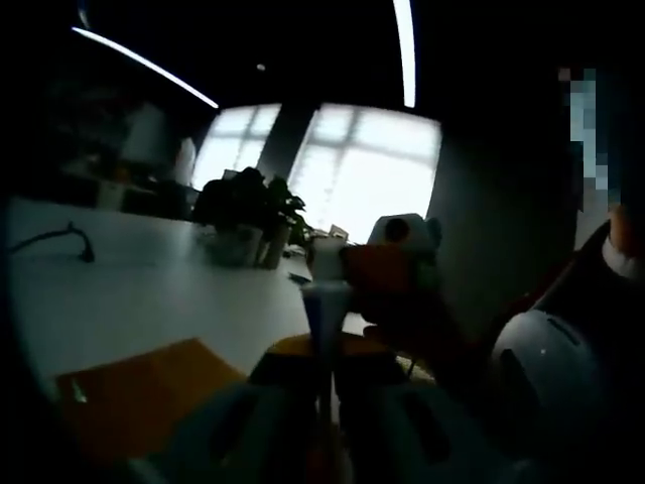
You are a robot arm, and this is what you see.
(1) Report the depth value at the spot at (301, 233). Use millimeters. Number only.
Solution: 1072
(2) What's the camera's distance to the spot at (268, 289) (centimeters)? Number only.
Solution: 57.4
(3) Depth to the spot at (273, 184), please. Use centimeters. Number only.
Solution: 85.3
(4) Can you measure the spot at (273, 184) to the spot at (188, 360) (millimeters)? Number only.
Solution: 783
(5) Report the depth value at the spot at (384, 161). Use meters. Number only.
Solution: 2.550
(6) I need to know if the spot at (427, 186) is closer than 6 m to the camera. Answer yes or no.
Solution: yes
